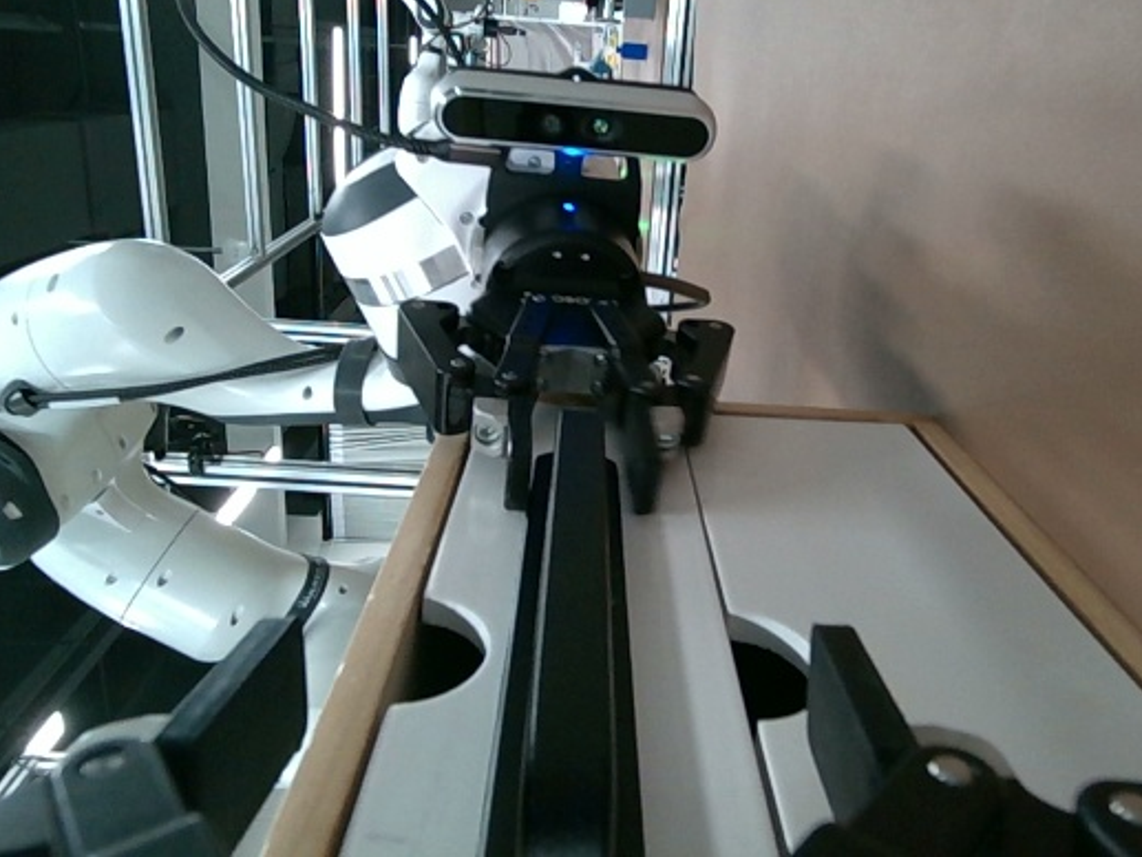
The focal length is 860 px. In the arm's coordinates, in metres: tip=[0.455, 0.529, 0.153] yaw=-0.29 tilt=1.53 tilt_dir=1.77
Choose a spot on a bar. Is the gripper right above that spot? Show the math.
Bar: pixel (579, 661)
Going straight down, the gripper lands at: (565, 641)
Offset right in the image ≈ -0.004 m
Offset up in the image ≈ -0.002 m
Image right, in the arm's axes = (cos(yaw), sin(yaw)) = (cos(-0.29), sin(-0.29)) = (0.958, -0.286)
Image up, in the arm's axes = (-sin(yaw), cos(yaw)) = (0.286, 0.958)
Move = offset right × image right + offset up × image up = -0.004 × (0.958, -0.286) + (-0.002) × (0.286, 0.958) = (-0.004, -0.001) m
Goal = tip + move = (0.455, 0.529) + (-0.004, -0.001) = (0.451, 0.528) m
Distance to move = √((-0.004)² + (-0.001)²) = 0.004 m
Lined up (within 0.02 m)? 0.004 < 0.02, so yes
